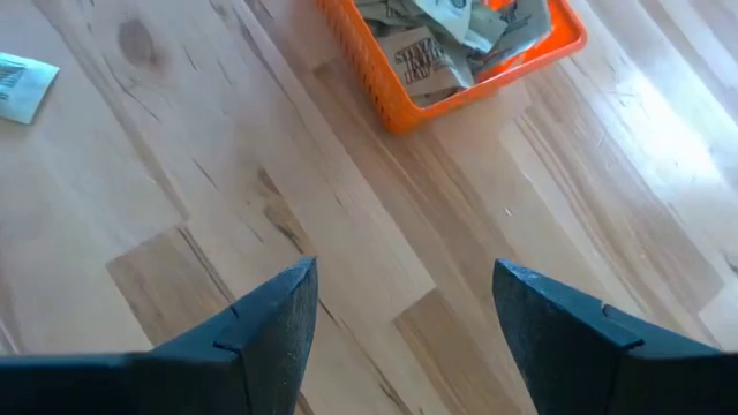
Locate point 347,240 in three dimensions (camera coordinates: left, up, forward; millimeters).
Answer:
(14, -17, 203)

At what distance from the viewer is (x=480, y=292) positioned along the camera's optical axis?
210 mm

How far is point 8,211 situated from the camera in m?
0.17

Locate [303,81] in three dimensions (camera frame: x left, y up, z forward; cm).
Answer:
(4.1, 7.5, 22.0)

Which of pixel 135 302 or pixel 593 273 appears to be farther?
pixel 593 273

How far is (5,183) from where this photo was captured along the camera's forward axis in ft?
0.58

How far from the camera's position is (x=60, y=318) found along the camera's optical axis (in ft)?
0.56

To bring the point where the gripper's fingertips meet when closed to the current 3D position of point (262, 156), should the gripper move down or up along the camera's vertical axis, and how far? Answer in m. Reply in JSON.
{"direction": "up", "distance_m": 0.047}

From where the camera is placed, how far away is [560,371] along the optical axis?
74 millimetres

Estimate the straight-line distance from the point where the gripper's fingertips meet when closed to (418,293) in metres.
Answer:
0.10

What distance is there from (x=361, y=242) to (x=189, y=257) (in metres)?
0.09

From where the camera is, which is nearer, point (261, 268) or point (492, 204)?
point (261, 268)

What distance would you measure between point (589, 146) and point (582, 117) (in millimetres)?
22

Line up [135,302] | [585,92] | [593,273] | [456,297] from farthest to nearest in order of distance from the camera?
1. [585,92]
2. [593,273]
3. [456,297]
4. [135,302]

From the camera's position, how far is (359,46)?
186mm

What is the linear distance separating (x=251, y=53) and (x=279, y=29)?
2.4 cm

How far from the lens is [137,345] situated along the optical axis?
17.3 centimetres

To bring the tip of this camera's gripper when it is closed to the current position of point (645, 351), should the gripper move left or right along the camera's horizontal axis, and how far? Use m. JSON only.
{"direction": "right", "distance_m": 0.031}

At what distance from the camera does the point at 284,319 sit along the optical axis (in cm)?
7.6

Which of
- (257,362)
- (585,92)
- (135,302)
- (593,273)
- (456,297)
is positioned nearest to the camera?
(257,362)

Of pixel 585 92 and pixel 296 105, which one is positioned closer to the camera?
pixel 296 105

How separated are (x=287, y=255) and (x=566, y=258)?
0.16 meters

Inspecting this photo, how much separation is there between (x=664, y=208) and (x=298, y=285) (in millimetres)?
267

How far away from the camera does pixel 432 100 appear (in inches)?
8.26

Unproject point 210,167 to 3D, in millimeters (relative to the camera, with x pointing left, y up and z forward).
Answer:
(86, 22, 198)

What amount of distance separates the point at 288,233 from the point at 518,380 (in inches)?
5.81

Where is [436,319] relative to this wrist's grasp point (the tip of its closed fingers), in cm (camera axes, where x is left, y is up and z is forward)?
(-2.3, -4.1, 9.3)
